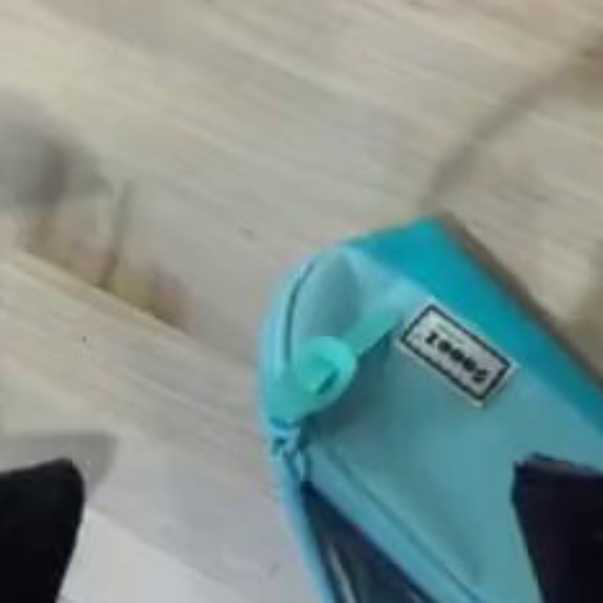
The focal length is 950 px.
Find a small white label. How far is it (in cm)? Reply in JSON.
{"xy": [438, 340], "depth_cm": 29.5}
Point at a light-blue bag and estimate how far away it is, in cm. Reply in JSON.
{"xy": [425, 389], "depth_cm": 29.0}
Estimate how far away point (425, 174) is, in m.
0.330
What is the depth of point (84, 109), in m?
0.365
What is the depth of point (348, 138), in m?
0.335
